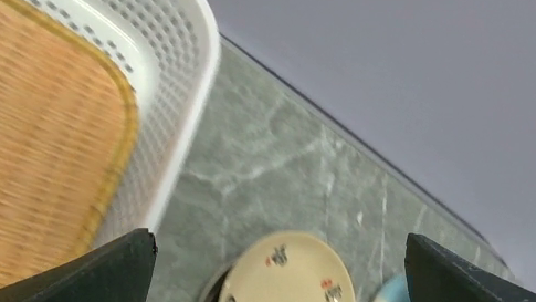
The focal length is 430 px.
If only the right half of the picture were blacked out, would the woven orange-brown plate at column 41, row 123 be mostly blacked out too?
No.

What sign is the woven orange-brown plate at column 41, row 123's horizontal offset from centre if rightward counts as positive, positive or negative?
Negative.

